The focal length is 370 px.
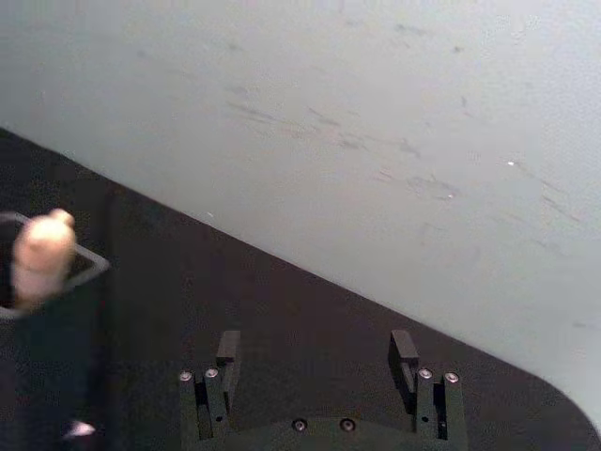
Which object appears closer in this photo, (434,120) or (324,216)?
(434,120)

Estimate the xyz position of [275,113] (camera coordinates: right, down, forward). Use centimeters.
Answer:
(-2.6, -12.8, 41.9)

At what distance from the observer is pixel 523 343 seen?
1.376 ft

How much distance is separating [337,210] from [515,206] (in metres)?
0.18

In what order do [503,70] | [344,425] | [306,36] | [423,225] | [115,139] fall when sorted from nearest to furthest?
[344,425]
[503,70]
[306,36]
[423,225]
[115,139]

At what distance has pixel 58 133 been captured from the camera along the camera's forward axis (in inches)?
20.95

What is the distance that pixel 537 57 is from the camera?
32.4 centimetres

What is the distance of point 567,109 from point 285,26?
0.28 metres

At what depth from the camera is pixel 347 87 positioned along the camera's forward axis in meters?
0.39

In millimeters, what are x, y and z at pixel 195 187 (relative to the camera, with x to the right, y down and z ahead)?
(-135, -51, 487)

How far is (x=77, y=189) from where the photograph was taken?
1.523ft

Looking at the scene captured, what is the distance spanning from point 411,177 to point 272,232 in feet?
0.60

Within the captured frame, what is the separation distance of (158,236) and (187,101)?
0.551 ft

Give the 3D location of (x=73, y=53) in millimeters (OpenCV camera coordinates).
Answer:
(-293, -226, 478)

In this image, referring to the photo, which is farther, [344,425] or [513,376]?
[513,376]

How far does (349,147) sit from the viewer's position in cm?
40.5

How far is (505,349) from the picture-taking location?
0.43 meters

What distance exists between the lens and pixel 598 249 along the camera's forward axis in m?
0.36

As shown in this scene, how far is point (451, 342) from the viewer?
415mm

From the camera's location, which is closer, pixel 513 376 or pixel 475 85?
pixel 475 85

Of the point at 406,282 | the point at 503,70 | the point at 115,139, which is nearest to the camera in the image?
the point at 503,70

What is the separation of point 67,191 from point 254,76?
27.2 cm

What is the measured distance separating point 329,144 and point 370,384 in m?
0.25
